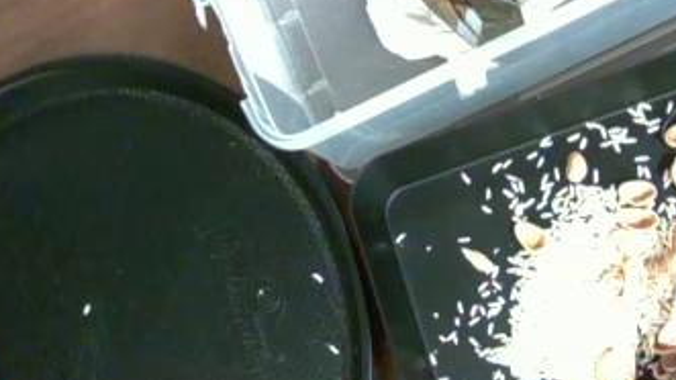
<question>How far into the scene is the spot at (x=280, y=211), counting from the camera?
A. 22.3 centimeters
B. 38.5 centimeters</question>
<answer>B</answer>
<question>Tell me the distance from the viewpoint to the spot at (x=117, y=72).
A. 81.3 centimeters
B. 41.6 centimeters
C. 21.2 centimeters
D. 10.9 centimeters</question>
<answer>B</answer>
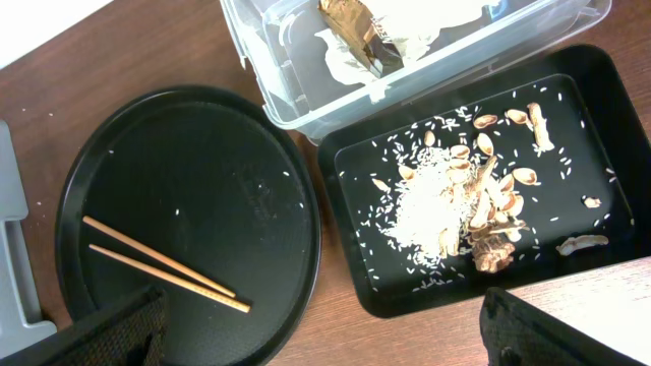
<question>How far into the scene is the spot at (x=555, y=223), counting from the camera?
A. 14.4 centimeters
B. 30.9 centimeters
C. 142.1 centimeters
D. 66.3 centimeters</question>
<answer>B</answer>
<question>Tell me the distance from the viewpoint to the spot at (x=452, y=29).
A. 50.9 centimeters
B. 34.3 centimeters
C. 75.4 centimeters
D. 23.1 centimeters</question>
<answer>B</answer>
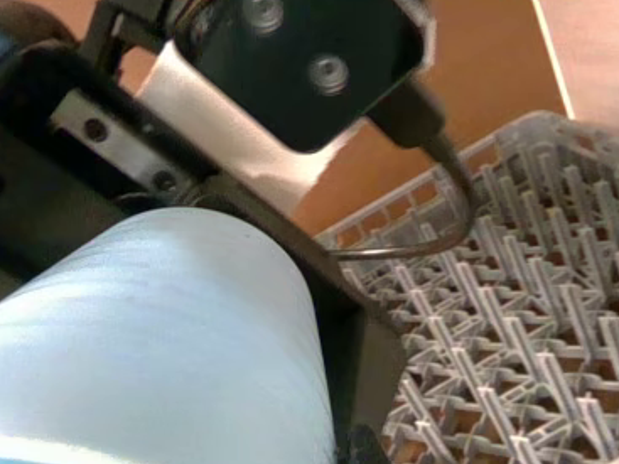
<question>How far into the scene is the spot at (x=522, y=366), counting from the camera?
A. 98.0 centimeters
B. 189.4 centimeters
C. 50.7 centimeters</question>
<answer>C</answer>
<question>Tell me the distance from the viewpoint to the spot at (x=129, y=194).
A. 26.3 centimeters
B. 14.8 centimeters
C. 46.6 centimeters
D. 82.7 centimeters</question>
<answer>B</answer>
